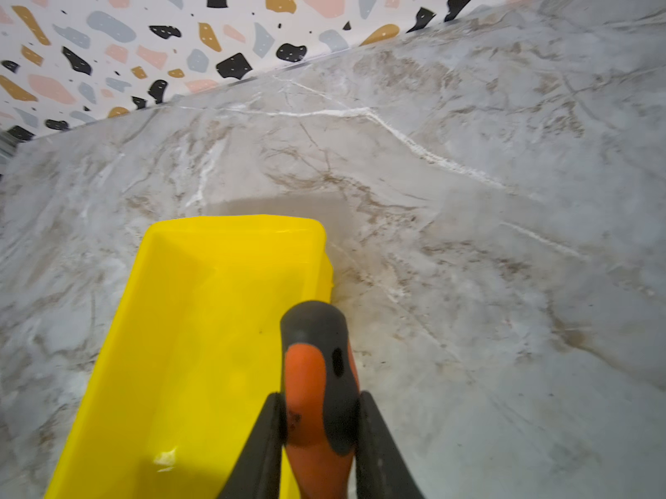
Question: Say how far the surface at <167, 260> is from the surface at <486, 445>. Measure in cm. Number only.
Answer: 30.3

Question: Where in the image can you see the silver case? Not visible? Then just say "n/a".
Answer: n/a

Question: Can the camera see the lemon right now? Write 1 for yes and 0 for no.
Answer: 0

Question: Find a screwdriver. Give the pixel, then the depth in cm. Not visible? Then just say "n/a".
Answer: <315, 366>, 7.9 centimeters

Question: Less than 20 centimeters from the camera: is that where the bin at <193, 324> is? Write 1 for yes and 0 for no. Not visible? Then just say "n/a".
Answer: 0

